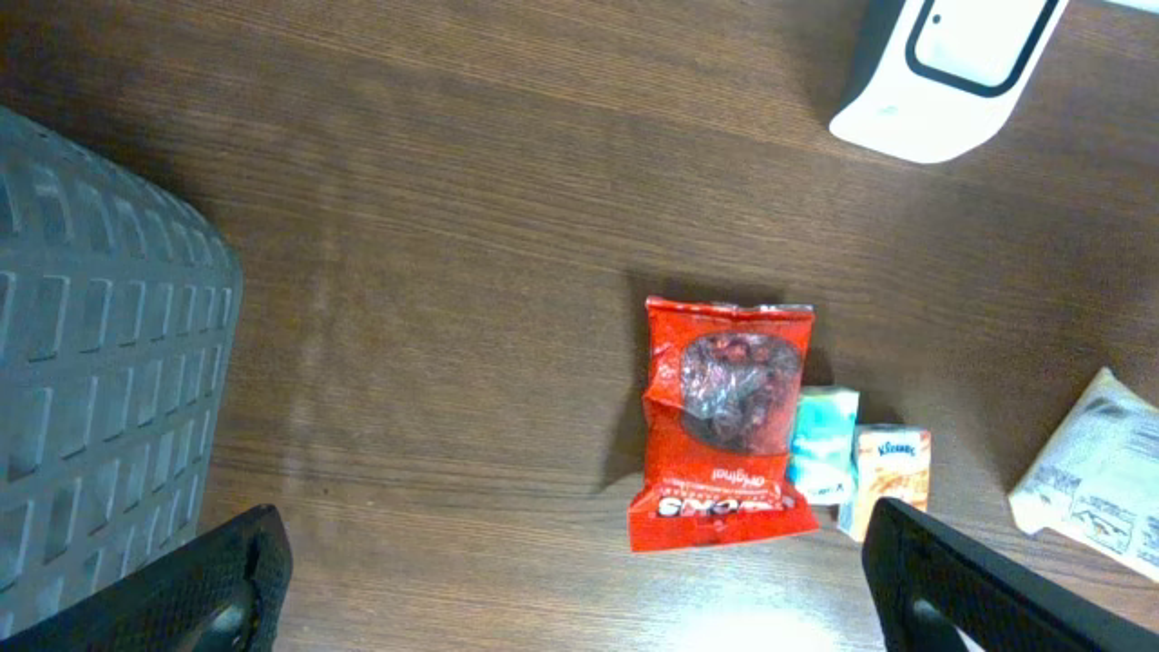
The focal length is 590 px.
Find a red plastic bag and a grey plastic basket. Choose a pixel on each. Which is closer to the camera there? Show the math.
Red plastic bag: pixel (718, 498), depth: about 36.5 cm
Grey plastic basket: pixel (118, 263), depth: about 20.6 cm
Compare the depths: 20.6 < 36.5
Closer: grey plastic basket
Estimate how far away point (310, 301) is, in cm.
37.4
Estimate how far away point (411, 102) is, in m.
0.375
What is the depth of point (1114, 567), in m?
0.437
